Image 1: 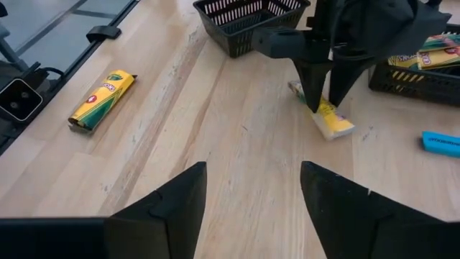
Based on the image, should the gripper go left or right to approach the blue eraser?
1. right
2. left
1
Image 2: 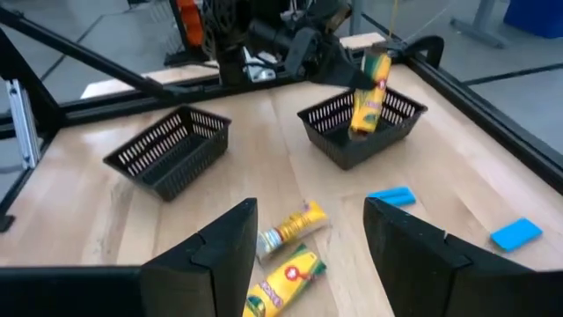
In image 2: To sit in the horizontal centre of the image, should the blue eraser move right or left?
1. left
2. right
1
